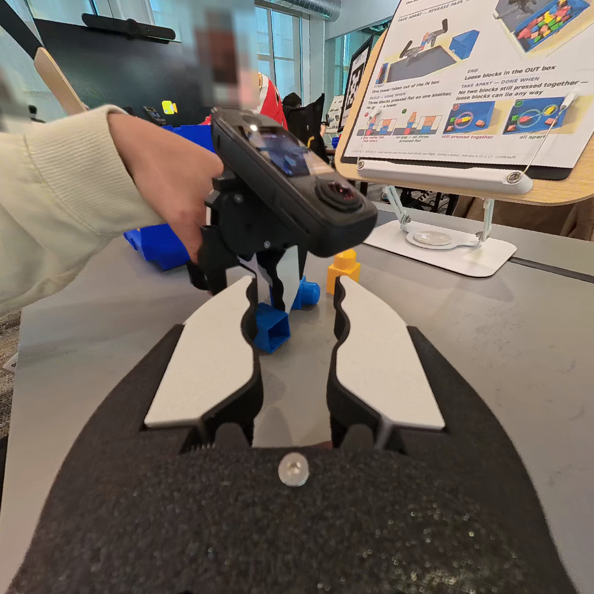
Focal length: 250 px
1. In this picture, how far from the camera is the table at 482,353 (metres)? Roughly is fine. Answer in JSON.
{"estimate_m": 0.24}
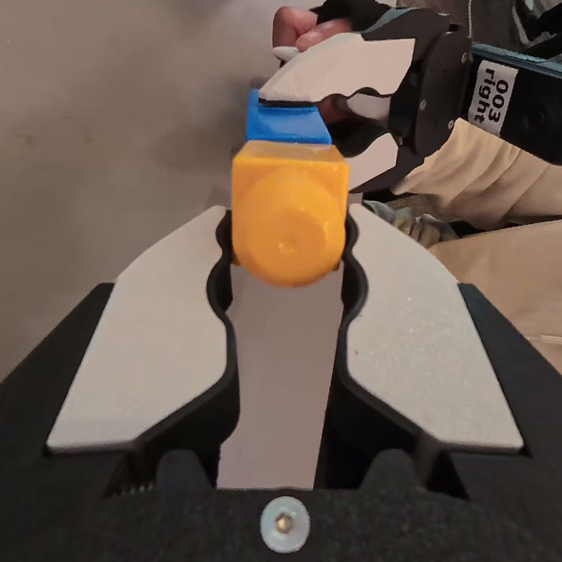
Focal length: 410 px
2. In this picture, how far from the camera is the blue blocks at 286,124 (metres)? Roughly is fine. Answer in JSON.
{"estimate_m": 0.15}
